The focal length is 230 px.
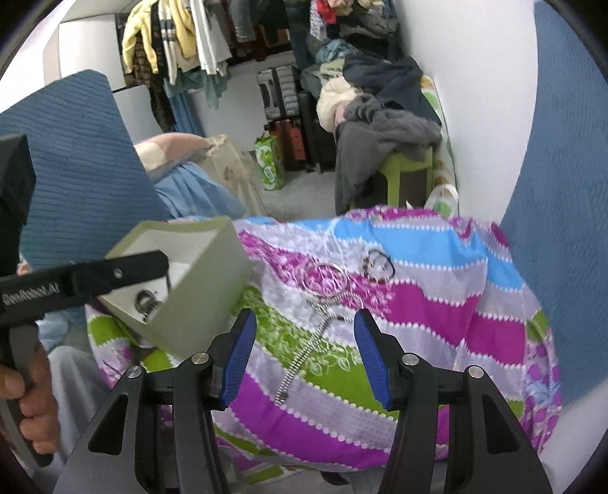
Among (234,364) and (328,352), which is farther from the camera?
(328,352)

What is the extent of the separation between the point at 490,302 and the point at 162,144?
770mm

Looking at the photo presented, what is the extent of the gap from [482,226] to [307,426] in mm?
392

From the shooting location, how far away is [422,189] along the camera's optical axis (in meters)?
0.750

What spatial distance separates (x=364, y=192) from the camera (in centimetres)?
86.6

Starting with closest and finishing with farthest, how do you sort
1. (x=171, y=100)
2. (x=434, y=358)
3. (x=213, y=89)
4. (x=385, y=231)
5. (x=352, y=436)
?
(x=352, y=436) < (x=434, y=358) < (x=385, y=231) < (x=213, y=89) < (x=171, y=100)

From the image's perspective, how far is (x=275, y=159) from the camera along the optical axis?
1.426 m

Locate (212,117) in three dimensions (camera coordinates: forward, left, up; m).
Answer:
(2.043, 0.949, 1.450)

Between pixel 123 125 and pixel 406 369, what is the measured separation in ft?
1.998

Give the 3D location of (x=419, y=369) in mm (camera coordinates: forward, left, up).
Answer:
(69, -43, -42)

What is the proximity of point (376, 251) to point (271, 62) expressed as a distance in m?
2.118

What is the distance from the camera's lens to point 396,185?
670 millimetres

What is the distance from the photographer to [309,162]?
1656mm

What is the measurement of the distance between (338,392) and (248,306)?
0.543 feet

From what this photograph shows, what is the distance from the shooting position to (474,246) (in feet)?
0.866

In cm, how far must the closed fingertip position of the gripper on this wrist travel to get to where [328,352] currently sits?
14.7

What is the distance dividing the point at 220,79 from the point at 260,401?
6.656 feet

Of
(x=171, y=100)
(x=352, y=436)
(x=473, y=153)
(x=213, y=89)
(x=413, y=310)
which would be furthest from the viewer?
(x=171, y=100)

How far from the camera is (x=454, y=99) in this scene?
21.42 inches

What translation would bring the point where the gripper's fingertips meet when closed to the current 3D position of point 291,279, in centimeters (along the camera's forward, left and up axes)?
(21.8, 1.7, -0.1)

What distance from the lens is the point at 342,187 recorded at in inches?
35.29

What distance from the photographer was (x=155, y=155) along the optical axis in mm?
474

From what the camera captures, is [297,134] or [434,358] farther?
[297,134]

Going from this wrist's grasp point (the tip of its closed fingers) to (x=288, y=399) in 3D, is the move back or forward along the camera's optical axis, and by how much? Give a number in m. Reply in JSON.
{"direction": "forward", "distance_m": 0.082}

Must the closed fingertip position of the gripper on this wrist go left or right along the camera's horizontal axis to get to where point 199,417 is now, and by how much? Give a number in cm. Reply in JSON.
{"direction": "left", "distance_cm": 2.9}

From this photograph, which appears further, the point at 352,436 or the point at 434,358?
the point at 434,358

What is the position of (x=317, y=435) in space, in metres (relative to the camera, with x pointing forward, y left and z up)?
(0.180, -0.016, -0.180)
